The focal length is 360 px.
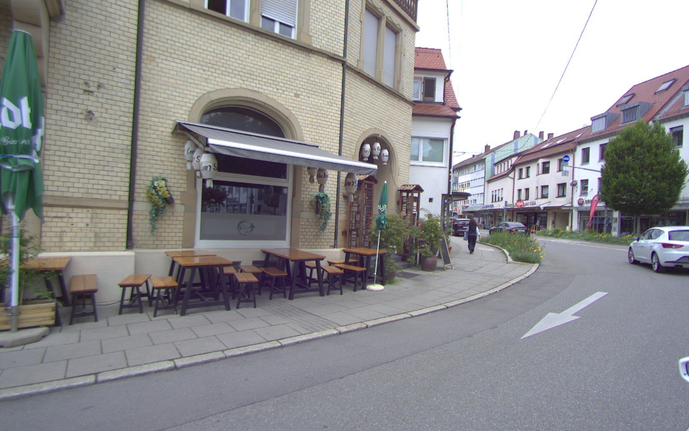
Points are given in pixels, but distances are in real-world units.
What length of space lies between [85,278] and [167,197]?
6.09ft

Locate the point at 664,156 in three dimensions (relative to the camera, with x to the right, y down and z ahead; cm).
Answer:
(2201, -389, 2490)

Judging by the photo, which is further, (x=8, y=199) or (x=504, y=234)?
(x=504, y=234)

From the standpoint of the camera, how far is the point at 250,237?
8.03 m

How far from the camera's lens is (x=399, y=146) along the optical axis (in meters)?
11.8

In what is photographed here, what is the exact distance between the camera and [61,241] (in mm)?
5840

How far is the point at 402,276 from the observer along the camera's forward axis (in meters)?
9.21

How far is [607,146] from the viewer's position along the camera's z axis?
26940 mm

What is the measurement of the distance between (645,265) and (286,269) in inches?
484

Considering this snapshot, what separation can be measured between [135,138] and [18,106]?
258 centimetres

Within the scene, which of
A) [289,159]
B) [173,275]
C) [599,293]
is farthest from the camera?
[599,293]

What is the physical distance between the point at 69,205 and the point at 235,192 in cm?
744

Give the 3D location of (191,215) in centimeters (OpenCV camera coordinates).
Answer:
(-307, 0, 730)

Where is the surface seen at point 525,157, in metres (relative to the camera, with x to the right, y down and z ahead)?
(23.84, -7.33, 47.56)

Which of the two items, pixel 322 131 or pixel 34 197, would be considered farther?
pixel 322 131

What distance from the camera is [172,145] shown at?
7012 millimetres

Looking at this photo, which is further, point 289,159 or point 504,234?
point 504,234

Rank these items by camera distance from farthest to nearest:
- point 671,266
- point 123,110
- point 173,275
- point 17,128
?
point 671,266 → point 173,275 → point 123,110 → point 17,128

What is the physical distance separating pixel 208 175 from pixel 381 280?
457 cm

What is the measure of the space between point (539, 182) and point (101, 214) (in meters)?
48.5

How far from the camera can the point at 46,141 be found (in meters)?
5.69

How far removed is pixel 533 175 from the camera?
46610 millimetres

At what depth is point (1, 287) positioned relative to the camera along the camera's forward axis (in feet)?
15.3
